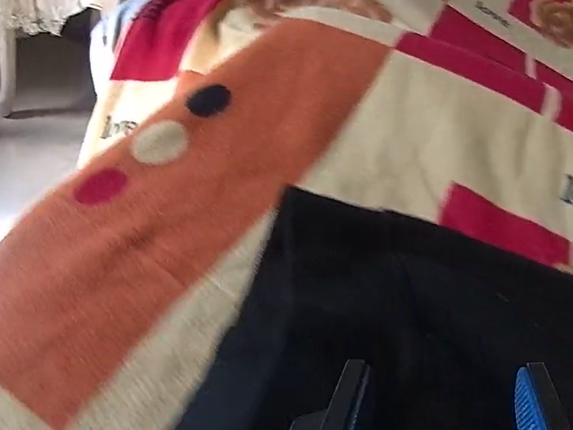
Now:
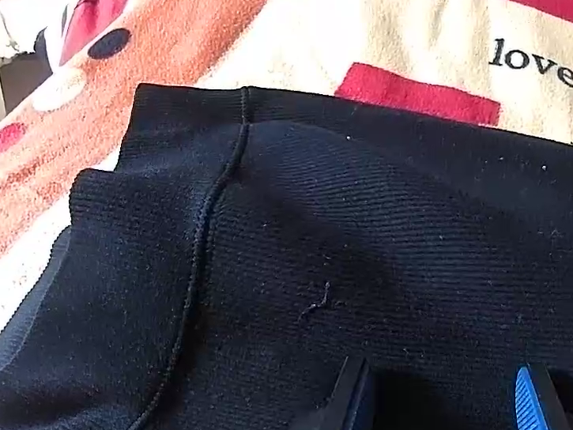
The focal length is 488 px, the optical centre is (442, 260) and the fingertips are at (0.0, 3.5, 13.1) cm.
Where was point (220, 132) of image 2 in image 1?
[377, 260]
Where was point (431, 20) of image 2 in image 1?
[516, 147]
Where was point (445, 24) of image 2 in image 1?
[527, 154]
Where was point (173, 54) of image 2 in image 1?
[280, 132]
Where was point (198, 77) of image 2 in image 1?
[308, 166]
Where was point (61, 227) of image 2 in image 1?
[218, 323]
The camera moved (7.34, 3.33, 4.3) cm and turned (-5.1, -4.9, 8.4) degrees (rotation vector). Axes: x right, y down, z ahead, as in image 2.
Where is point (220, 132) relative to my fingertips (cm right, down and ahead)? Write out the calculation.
Same point in image 1: (377, 260)
Lens distortion: too large to triangulate
Depth by eye ≈ 16.3 cm
Right of the camera ≈ -8.3 cm
Down from the camera ≈ -4.8 cm
From the fingertips = (right, down, depth) − fingertips = (-8.3, -4.8, 16.3) − (0.0, 3.5, 13.1) = (-8.3, -8.3, 3.2) cm
Between the fingers? no
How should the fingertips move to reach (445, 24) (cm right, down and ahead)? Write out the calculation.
Same point in image 1: (527, 154)
Lens distortion: large, but it mostly cancels out here
Without the rotation = (527, 154) rotated by (5.1, 4.9, -8.4) degrees = (553, 90)
Shift in x = 553 − 445 = 108 px
Pixels from centre = 553 − 442 = 111 px
Depth = (focal length × move right − pixels from centre × move ahead) / shift = (488 × 7.34 − 111 × 4.3) / 108 = (3581.92 − 477.3) / 108 = 3104.62 / 108 = 28.7 cm
Right of the camera ≈ 0.2 cm
Down from the camera ≈ -15.2 cm
From the fingertips = (right, down, depth) − fingertips = (0.2, -15.2, 28.7) − (0.0, 3.5, 13.1) = (0.2, -18.7, 15.6) cm
Between the fingers? no
